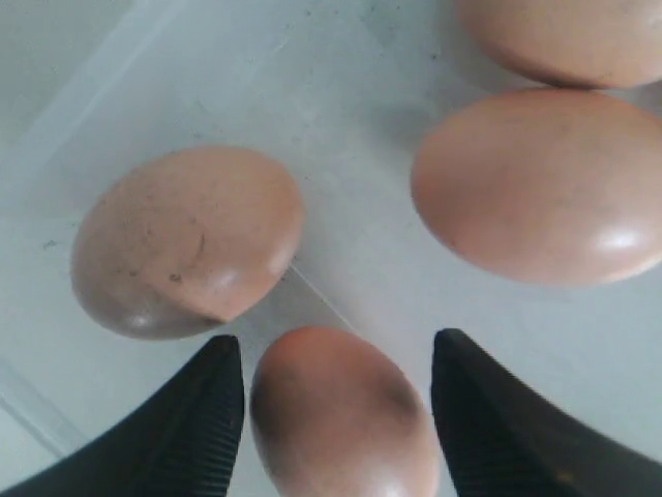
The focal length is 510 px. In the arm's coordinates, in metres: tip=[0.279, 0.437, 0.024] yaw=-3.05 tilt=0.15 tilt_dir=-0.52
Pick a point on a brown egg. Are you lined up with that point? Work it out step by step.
Brown egg: pixel (343, 427)
Spot straight below the gripper: (336, 372)
Gap right in the image ~ 0.003 m
Gap up in the image ~ -0.005 m
Image right, in the arm's axes = (cos(yaw), sin(yaw)) = (cos(-3.05), sin(-3.05)) = (-0.996, -0.091)
Image up, in the arm's axes = (-sin(yaw), cos(yaw)) = (0.091, -0.996)
Move = gap right * image right + gap up * image up = 0.003 * (-0.996, -0.091) + (-0.005) * (0.091, -0.996) = (-0.003, 0.005) m
Target = tip + move = (0.279, 0.437) + (-0.003, 0.005) = (0.276, 0.442) m
Distance to move = sqrt((-0.003)**2 + 0.005**2) = 0.006 m
Lined up (within 0.02 m)? 0.006 < 0.02, so yes
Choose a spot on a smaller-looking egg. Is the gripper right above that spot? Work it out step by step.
Smaller-looking egg: pixel (193, 235)
Spot straight below the gripper: (336, 372)
Gap right in the image ~ -0.032 m
Gap up in the image ~ 0.032 m
Image right, in the arm's axes = (cos(yaw), sin(yaw)) = (cos(-3.05), sin(-3.05)) = (-0.996, -0.091)
Image up, in the arm's axes = (-sin(yaw), cos(yaw)) = (0.091, -0.996)
Move = gap right * image right + gap up * image up = -0.032 * (-0.996, -0.091) + 0.032 * (0.091, -0.996) = (0.035, -0.029) m
Target = tip + move = (0.279, 0.437) + (0.035, -0.029) = (0.314, 0.408) m
Distance to move = sqrt(0.035**2 + (-0.029)**2) = 0.045 m
Lined up (within 0.02 m)? 0.045 >= 0.02, so no
